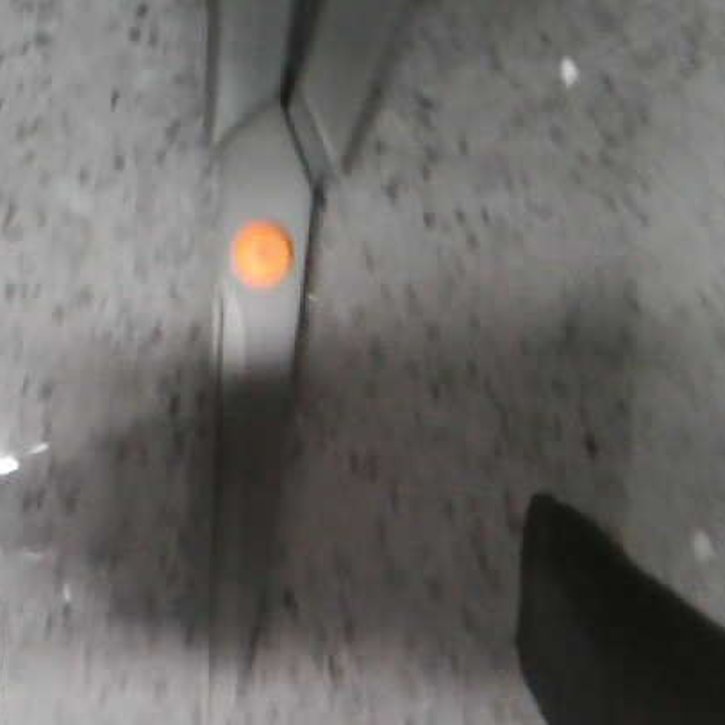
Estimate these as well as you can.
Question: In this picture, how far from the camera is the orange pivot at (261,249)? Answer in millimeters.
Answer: 146 mm

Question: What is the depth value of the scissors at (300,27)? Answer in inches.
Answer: 5.6 in

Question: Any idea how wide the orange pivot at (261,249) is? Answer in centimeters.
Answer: 1.0 cm

